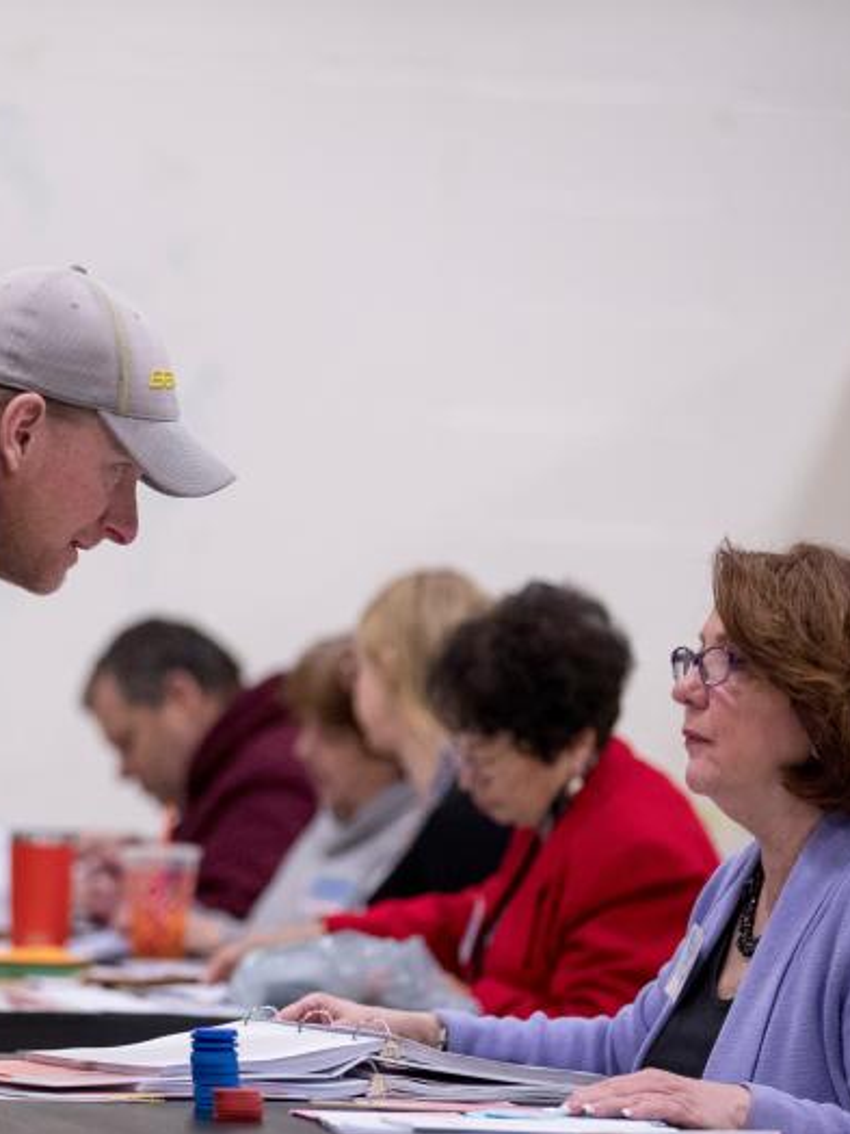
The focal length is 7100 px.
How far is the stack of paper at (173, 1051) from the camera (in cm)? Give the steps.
Edges: (32, 1053), (370, 1053)
Real size ~ 34.1 cm
Size in the image = 370 - 32 = 338 px
Depth = focal length * real size / size in the image = 7100 * 34.1 / 338 = 716.3 cm
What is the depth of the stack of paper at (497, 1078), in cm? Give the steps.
Edges: (373, 1057), (596, 1080)
Real size ~ 22.8 cm
Size in the image = sqrt((596 - 373)**2 + (1080 - 1057)**2) = 224 px
Depth = focal length * real size / size in the image = 7100 * 22.8 / 224 = 722.7 cm
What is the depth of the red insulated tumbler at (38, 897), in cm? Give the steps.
Edges: (43, 832), (40, 947)
Real size ~ 14.3 cm
Size in the image = sqrt((43 - 40)**2 + (947 - 832)**2) = 115 px
Depth = focal length * real size / size in the image = 7100 * 14.3 / 115 = 882.9 cm
